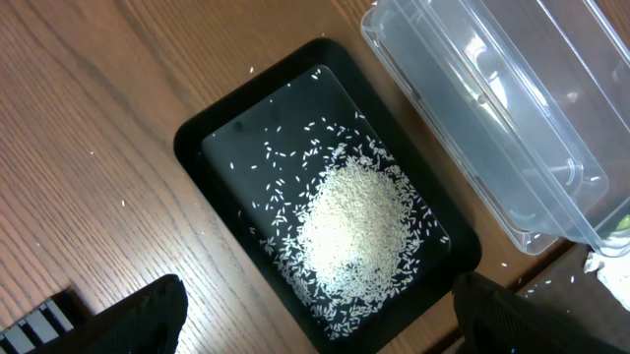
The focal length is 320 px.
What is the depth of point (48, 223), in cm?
30.1
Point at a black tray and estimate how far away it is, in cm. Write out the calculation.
Pixel: (246, 117)
Edge pixels: (247, 84), (414, 318)
Span in the image = √((414 − 247)² + (318 − 84)²) = 287 px
Real span ≈ 29.3 cm
Depth = focal length × real span ÷ span in the image = 320 × 29.3 ÷ 287 = 32.7 cm
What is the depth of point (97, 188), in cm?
30.9
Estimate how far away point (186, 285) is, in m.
0.313
